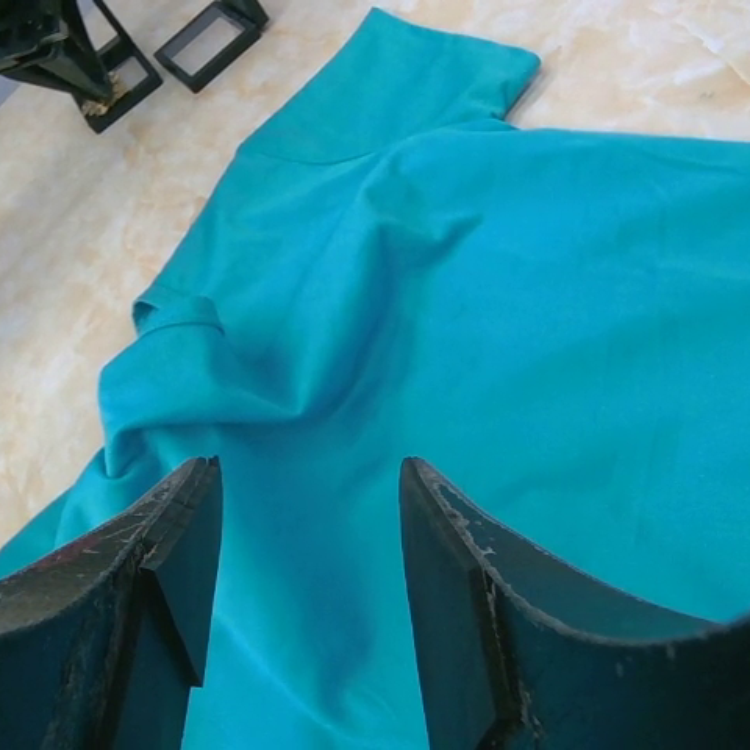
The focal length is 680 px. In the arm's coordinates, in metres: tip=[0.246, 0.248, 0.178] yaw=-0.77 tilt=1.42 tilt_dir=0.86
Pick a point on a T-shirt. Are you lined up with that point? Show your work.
T-shirt: pixel (630, 313)
Spot straight below the gripper: (457, 615)
Gap right in the picture ≈ 0.094 m
Gap up in the picture ≈ 0.123 m
Picture right, in the arm's axes = (cos(yaw), sin(yaw)) = (cos(-0.77), sin(-0.77)) = (0.718, -0.696)
Picture up, in the arm's axes = (-sin(yaw), cos(yaw)) = (0.696, 0.718)
Move = gap right × picture right + gap up × picture up = 0.094 × (0.718, -0.696) + 0.123 × (0.696, 0.718) = (0.153, 0.023) m
Goal = tip + move = (0.246, 0.248) + (0.153, 0.023) = (0.399, 0.271) m
Distance to move = √(0.153² + 0.023²) = 0.155 m
Lined up (within 0.02 m)? 0.155 ≥ 0.02, so no
